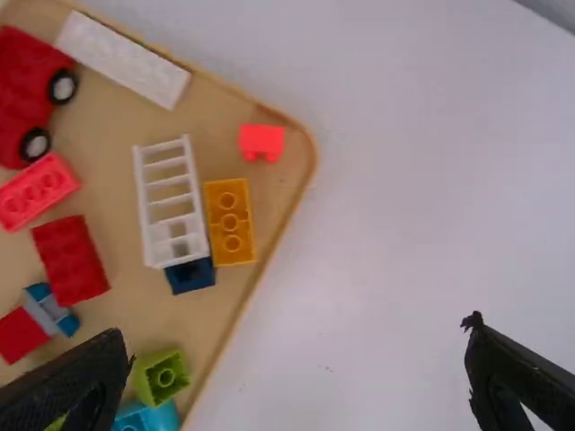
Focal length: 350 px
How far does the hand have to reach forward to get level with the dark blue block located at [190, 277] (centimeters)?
14.1 centimeters.
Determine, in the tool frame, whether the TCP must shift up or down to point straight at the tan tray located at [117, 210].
Down.
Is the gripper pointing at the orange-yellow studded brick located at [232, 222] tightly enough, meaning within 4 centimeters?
No.
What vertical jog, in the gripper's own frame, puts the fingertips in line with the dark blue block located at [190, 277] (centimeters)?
Down: 7.9 centimeters.
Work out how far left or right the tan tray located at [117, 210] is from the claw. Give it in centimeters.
Left: 14.4 centimeters.
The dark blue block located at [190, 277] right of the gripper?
No.
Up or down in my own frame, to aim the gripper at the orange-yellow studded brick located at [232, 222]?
Down.
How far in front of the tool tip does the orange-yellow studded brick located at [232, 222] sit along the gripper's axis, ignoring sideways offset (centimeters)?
16.9 centimeters.
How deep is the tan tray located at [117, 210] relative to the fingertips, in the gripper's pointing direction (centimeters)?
18.6 centimeters.
